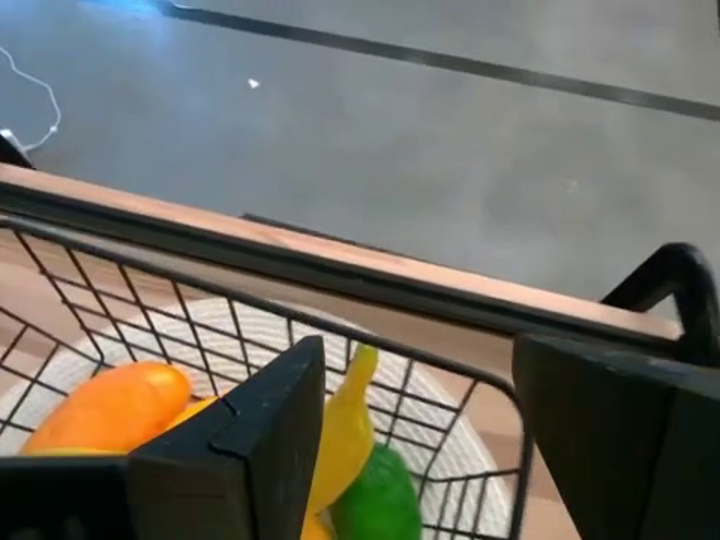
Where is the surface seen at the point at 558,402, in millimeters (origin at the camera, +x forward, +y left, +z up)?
(84, -35, -23)

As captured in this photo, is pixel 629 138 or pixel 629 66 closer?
pixel 629 138

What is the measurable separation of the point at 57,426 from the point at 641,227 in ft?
5.199

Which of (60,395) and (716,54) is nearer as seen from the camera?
(60,395)

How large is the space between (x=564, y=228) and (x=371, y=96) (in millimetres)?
812

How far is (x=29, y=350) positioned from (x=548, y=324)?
0.368m

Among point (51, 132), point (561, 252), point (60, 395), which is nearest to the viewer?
point (60, 395)

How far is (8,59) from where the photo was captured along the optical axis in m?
1.744

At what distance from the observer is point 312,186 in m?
1.554

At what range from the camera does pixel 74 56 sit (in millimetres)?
1822

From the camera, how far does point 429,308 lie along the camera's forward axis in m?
0.352

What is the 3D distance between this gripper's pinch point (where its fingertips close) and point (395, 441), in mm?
224

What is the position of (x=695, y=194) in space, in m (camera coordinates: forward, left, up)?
(1.512, -1.074, 0.243)

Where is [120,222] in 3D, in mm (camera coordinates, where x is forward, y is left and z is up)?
(388, 188, 37)

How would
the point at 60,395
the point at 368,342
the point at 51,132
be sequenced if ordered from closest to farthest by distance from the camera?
the point at 368,342
the point at 60,395
the point at 51,132

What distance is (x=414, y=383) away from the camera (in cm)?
33.0

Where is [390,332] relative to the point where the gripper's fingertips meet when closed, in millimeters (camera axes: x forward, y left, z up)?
(240, -8, -26)

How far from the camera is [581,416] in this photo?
0.077m

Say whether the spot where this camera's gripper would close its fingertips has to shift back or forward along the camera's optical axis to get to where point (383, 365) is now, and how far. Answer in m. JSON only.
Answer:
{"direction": "forward", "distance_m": 0.228}

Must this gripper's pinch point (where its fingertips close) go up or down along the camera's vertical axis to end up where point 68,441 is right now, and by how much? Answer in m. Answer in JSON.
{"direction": "down", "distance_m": 0.071}

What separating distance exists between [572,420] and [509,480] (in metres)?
0.251

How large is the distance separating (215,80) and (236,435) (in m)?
1.925

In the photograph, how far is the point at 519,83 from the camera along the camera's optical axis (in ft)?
5.777

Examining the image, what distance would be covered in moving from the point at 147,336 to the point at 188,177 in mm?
1325

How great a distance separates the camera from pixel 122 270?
0.788ft

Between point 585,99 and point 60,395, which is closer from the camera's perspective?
point 60,395

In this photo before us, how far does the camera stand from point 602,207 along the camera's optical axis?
58.69 inches
